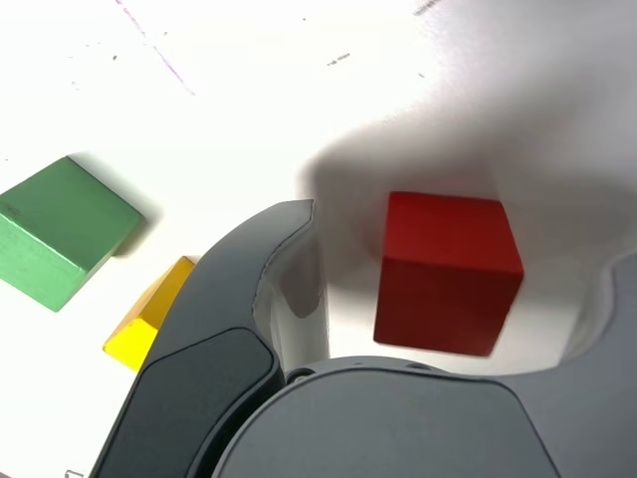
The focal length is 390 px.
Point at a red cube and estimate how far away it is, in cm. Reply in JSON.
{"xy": [448, 275], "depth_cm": 11.4}
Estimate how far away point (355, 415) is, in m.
0.055
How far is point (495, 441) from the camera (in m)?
0.050
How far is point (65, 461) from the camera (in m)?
0.416
